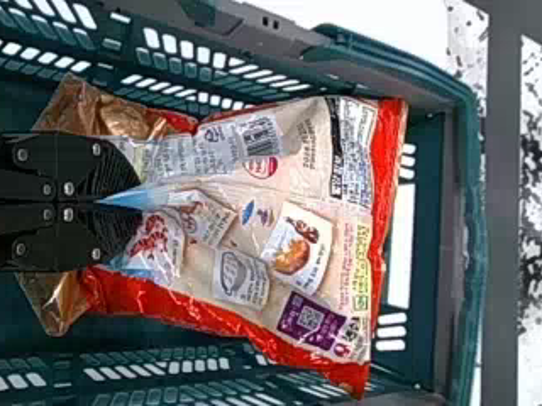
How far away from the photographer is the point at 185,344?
0.289m

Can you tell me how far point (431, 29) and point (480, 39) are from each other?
1.766 m

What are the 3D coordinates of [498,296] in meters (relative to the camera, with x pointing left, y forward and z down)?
(-1.152, 1.900, 0.478)

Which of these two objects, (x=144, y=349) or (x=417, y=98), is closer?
(x=417, y=98)

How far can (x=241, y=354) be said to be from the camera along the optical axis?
286 millimetres

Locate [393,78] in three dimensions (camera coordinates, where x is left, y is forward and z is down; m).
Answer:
(-0.069, 0.209, -0.070)

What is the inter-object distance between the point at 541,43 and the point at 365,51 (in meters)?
2.685

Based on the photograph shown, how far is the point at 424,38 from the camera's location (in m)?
0.469

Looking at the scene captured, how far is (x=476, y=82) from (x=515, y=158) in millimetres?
495

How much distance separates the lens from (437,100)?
232mm

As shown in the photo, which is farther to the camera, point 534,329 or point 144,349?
point 534,329

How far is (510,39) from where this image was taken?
2.043 meters

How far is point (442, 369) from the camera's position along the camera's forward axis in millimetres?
225

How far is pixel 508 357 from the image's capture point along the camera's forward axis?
1.932 meters

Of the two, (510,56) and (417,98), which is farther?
(510,56)

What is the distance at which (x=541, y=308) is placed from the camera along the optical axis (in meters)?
2.106

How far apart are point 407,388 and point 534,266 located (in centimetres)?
230.8
